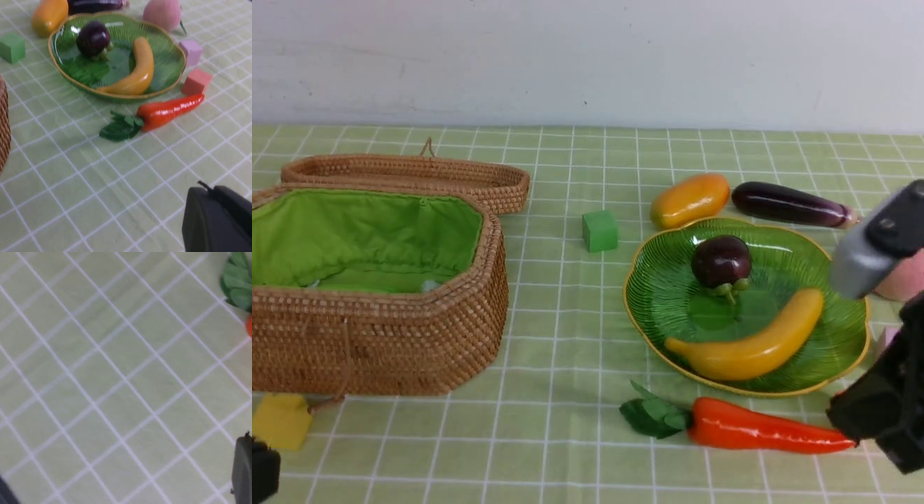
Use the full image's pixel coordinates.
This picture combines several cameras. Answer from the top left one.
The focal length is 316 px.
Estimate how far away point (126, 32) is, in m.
0.64
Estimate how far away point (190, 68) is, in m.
0.63
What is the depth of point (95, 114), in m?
0.53
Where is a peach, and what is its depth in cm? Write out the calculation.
Location: (161, 14)
Opposite edges: (143, 16), (180, 16)
Span in pixels = 180 − 143 = 37 px
Physical span ≈ 7.9 cm
Depth = focal length × physical span ÷ span in pixels = 316 × 7.9 ÷ 37 = 67.5 cm
